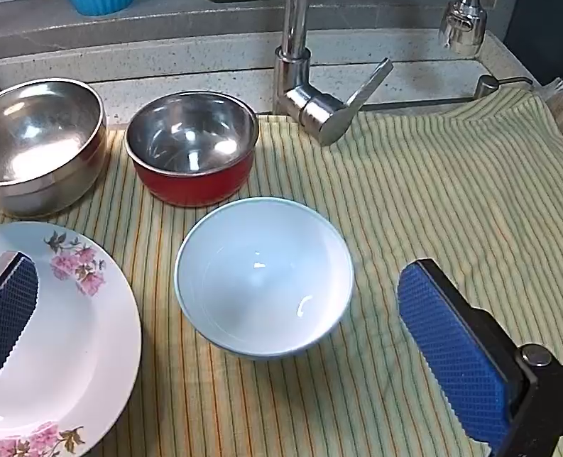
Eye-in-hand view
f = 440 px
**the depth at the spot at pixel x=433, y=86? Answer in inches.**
21 inches, roughly.

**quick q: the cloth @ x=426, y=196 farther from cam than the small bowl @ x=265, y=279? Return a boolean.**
true

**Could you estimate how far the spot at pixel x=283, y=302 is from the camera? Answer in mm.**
The depth is 297 millimeters.

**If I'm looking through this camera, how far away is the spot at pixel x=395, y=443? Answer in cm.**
Approximately 26 centimeters.

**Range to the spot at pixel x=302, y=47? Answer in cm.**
I'd say 38 centimeters.

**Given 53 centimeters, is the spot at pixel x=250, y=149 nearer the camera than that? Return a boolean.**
true

